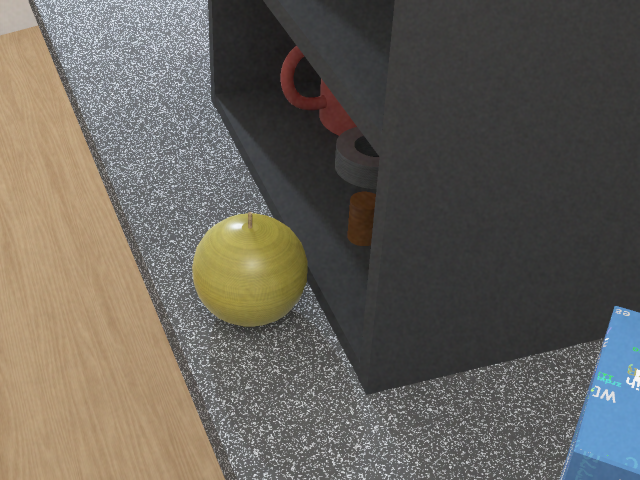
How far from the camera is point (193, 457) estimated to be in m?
1.56

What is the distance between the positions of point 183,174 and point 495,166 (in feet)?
1.01

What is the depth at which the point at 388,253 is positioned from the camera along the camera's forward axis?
458mm

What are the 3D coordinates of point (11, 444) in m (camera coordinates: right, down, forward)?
(-0.529, 0.351, 1.563)

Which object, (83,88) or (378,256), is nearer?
(378,256)

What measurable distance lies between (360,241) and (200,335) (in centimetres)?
12.6

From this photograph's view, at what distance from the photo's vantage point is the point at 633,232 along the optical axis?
514 millimetres

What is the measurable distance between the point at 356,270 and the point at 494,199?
0.483 ft

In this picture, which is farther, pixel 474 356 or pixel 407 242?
pixel 474 356

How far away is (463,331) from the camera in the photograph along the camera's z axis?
51.4 cm

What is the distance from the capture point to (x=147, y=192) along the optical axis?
66.8 centimetres

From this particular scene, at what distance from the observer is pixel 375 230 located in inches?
18.04

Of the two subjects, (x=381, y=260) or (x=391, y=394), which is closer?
(x=381, y=260)

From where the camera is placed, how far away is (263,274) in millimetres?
519

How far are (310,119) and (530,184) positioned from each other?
306 mm

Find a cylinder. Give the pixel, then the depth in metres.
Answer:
(361, 218), 0.594 metres

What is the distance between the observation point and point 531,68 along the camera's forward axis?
0.42 m

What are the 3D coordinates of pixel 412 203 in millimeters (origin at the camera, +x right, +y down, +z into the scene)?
(45, -18, 443)
